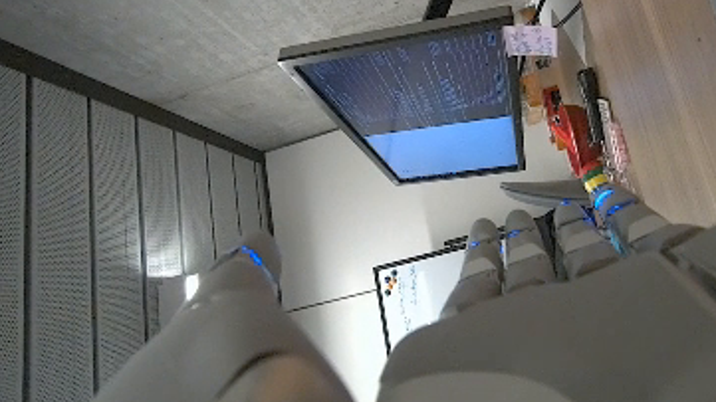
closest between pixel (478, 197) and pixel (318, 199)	pixel (478, 197)
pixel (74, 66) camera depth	1.73 m
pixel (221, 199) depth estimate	2.33 m
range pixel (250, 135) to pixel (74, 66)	0.87 m
